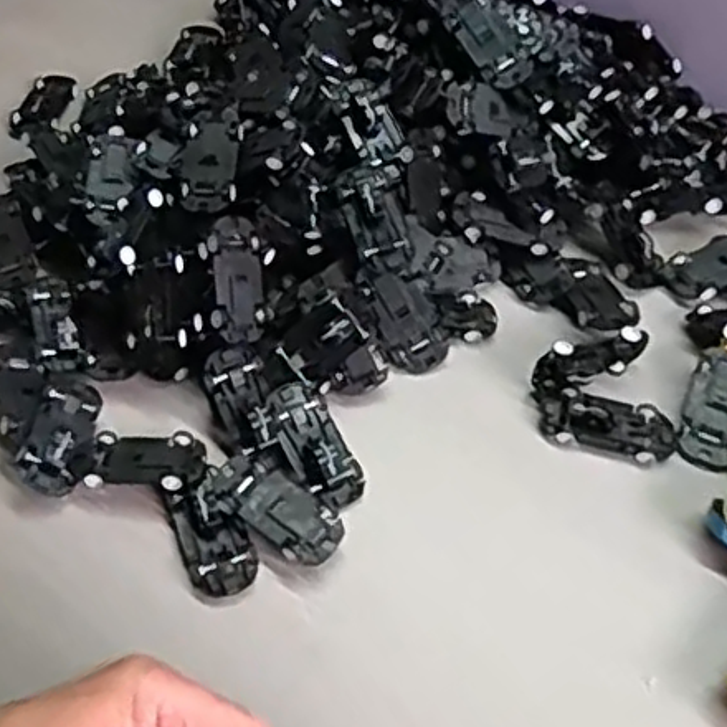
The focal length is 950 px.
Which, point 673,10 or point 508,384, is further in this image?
point 673,10

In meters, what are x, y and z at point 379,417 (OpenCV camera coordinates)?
(0.006, 0.026, 0.499)

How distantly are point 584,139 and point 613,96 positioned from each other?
0.03 m

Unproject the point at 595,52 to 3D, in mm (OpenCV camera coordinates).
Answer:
(148, -203, 618)

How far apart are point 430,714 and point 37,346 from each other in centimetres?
26.3

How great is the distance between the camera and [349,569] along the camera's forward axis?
17.89 inches

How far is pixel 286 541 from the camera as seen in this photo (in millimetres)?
441

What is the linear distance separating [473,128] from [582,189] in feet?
0.25

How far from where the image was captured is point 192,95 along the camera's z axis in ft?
1.75

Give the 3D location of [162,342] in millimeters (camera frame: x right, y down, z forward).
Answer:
(-104, -11, 478)

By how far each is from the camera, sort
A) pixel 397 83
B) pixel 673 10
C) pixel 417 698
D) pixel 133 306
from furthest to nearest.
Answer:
pixel 673 10
pixel 397 83
pixel 133 306
pixel 417 698

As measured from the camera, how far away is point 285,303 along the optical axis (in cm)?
50.1

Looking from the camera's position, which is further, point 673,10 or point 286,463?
point 673,10

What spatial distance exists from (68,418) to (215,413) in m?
0.07

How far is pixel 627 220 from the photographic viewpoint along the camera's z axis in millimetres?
573

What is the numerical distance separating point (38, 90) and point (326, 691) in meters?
0.43

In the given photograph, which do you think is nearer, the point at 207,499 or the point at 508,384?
the point at 207,499

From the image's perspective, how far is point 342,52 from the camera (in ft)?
1.83

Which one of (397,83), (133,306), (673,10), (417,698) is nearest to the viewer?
(417,698)

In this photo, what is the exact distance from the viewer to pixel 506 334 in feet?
1.77

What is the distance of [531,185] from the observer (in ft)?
1.84

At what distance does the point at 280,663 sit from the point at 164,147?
280 mm

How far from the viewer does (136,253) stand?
0.47 metres
